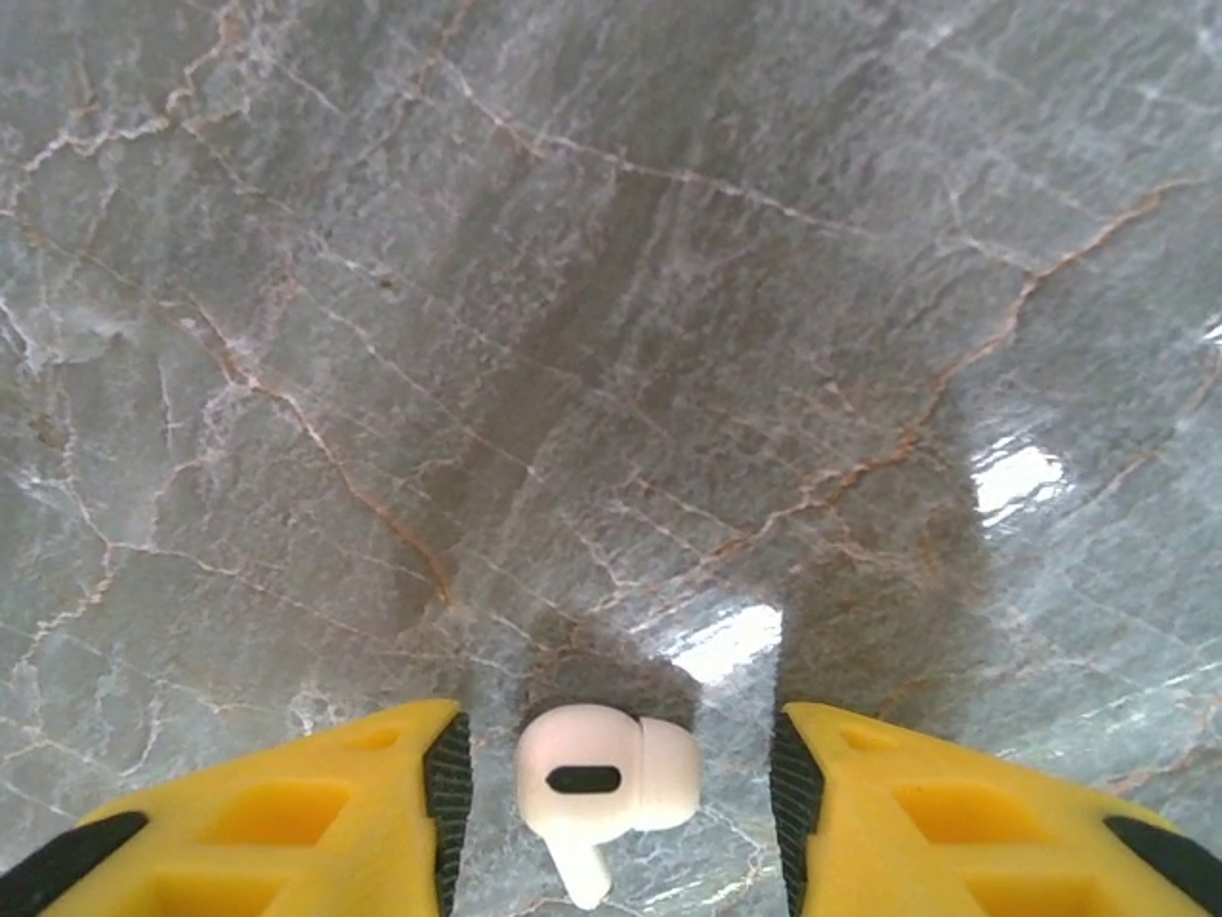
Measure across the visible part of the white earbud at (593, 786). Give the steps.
Physical size ≈ 1.9 cm
Endpoints: (542, 836), (662, 721)
Apparent size = √((662 - 542)² + (836 - 721)²) = 166 px
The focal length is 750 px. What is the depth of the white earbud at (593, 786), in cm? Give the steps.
Distance from the camera = focal length · physical size / apparent size = 750 · 1.9 / 166 = 8.6 cm
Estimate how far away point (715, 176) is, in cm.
6.7
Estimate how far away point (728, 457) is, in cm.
7.8
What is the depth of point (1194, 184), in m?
0.063
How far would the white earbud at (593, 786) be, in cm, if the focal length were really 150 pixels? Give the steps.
Distance from the camera = focal length · physical size / apparent size = 150 · 1.9 / 166 = 1.7 cm
